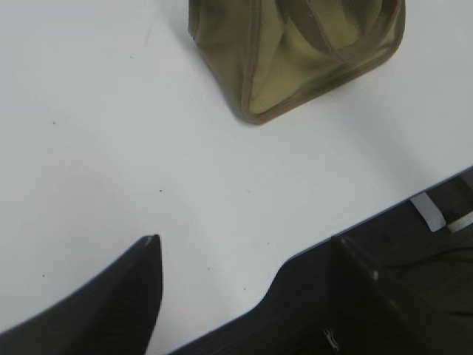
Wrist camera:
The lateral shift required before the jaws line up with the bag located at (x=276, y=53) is 2.9 cm to the right.
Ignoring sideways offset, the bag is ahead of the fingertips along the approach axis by 22.3 cm.
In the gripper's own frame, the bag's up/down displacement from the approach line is 5.5 cm up.
